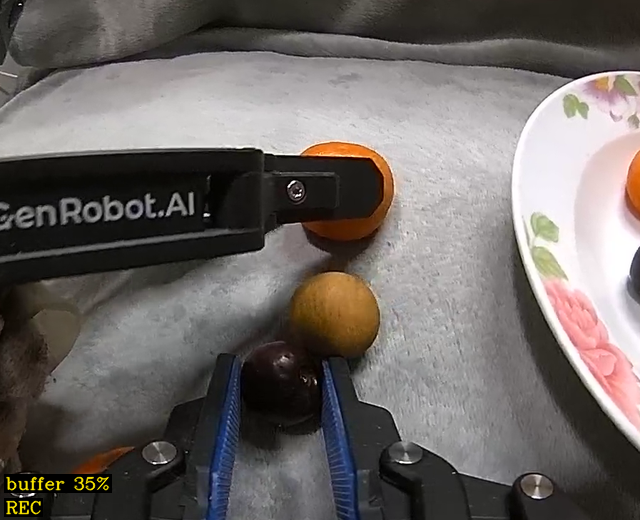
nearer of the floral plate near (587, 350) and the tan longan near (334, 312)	floral plate
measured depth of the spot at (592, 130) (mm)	145
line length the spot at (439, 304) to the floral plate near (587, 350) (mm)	55
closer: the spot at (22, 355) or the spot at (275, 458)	spot at (22, 355)
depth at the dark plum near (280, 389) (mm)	115
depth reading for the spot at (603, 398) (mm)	82
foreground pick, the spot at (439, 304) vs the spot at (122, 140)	spot at (439, 304)
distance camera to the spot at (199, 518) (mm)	63
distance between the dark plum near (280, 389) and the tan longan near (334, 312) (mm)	26
